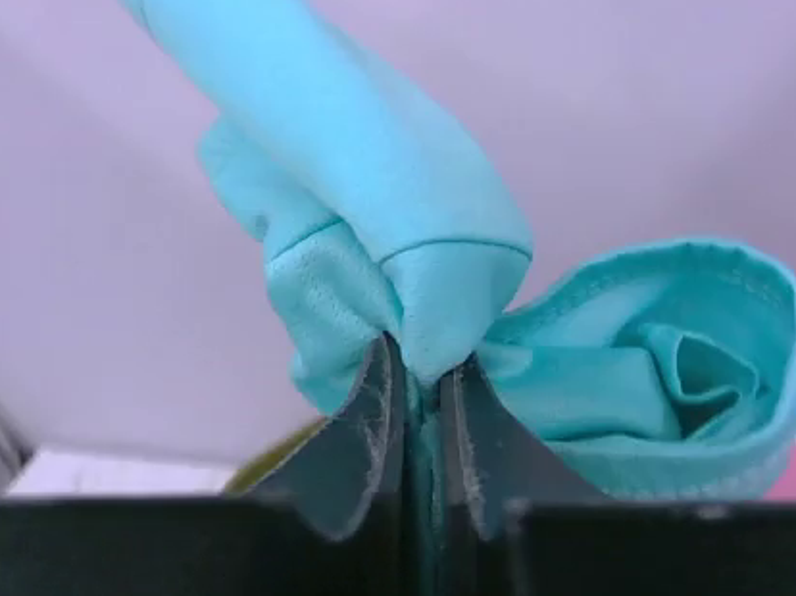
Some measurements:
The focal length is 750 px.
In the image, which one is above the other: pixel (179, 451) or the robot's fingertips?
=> The robot's fingertips.
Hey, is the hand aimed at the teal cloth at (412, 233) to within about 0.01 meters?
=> No.
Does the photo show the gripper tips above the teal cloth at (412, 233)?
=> No.
